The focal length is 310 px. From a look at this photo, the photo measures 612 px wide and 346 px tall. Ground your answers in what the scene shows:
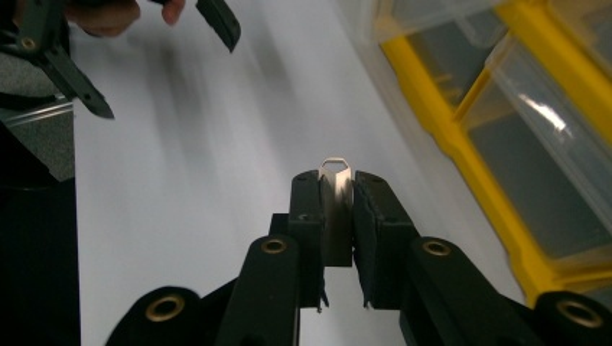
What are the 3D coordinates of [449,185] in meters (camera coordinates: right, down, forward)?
(0.112, 0.010, 0.243)

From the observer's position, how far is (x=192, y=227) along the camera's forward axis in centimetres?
23.6

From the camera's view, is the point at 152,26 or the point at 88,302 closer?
the point at 88,302

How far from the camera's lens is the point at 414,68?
260 mm

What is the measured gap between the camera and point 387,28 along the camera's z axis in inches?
11.14

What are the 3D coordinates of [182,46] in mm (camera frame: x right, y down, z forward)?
(-124, -127, 315)

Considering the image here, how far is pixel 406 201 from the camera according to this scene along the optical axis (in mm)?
239

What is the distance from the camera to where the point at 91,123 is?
27.8 cm

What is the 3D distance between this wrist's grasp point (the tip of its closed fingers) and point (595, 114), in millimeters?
118

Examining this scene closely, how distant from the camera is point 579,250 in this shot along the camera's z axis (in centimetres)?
16.7

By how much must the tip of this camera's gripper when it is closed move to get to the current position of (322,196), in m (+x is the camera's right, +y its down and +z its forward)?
(-0.004, 0.001, -0.019)

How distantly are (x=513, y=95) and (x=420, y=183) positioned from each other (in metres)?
0.098

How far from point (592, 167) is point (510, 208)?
3.06 inches

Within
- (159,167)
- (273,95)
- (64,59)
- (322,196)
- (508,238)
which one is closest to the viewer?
(322,196)

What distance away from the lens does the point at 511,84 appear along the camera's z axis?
0.160m

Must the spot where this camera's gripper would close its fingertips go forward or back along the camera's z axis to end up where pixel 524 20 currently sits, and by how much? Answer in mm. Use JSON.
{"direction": "forward", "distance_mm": 36}

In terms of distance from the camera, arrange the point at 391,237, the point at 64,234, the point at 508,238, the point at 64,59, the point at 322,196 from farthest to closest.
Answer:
the point at 64,234 > the point at 508,238 > the point at 64,59 > the point at 322,196 > the point at 391,237

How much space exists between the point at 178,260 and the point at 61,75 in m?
0.135

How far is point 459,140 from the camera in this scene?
0.758 feet

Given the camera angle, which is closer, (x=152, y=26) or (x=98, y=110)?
(x=98, y=110)

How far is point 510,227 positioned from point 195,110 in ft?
0.859

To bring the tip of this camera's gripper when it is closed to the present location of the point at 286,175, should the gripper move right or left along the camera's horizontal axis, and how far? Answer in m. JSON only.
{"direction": "left", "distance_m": 0.024}

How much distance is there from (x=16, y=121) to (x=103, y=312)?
4.119ft

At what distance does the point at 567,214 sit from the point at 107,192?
0.310m

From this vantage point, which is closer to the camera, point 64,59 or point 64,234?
point 64,59

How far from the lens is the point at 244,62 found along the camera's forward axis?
0.304m

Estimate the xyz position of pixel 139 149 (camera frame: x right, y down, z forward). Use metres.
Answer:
(-0.141, -0.020, 0.266)
